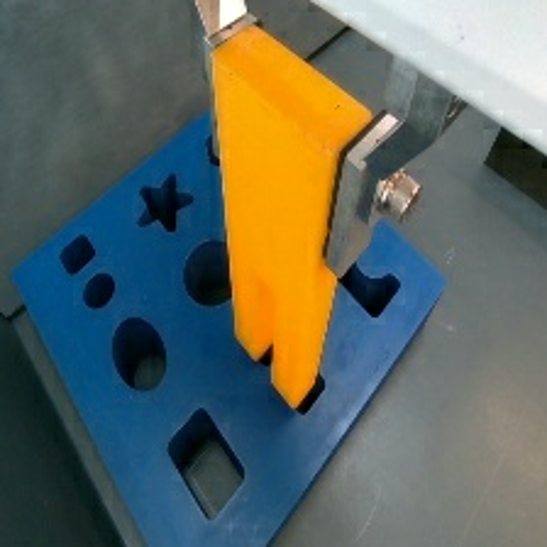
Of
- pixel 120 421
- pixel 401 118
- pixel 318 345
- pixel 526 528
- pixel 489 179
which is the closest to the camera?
pixel 401 118

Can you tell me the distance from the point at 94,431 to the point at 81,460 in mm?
55

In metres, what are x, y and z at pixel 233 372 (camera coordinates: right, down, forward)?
(-0.026, 0.048, 0.248)

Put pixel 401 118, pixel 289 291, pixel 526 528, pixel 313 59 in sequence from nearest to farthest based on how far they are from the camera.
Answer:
pixel 401 118, pixel 289 291, pixel 526 528, pixel 313 59

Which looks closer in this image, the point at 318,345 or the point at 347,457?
the point at 318,345

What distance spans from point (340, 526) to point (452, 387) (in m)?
0.118

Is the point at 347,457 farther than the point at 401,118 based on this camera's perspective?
Yes

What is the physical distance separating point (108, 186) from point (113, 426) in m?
0.185

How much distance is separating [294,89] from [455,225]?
0.289 metres

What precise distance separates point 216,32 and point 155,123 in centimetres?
25.8

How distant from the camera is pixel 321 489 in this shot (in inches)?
10.48

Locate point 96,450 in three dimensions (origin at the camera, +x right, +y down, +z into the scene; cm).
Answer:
(-12.8, 9.6, 27.3)

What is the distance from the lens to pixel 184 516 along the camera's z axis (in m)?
0.214

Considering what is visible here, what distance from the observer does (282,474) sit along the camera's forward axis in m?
0.224

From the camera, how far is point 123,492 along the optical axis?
0.718ft

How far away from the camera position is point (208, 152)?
1.090 feet

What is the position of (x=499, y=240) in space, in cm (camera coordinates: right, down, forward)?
(20.6, -2.3, 35.3)

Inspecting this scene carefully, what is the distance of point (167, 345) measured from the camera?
0.837 feet

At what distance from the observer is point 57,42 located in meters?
0.316

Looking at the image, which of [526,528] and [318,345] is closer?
[318,345]

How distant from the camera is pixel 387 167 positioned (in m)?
0.106

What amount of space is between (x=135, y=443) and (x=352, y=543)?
149 mm

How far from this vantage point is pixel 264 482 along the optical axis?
0.729ft
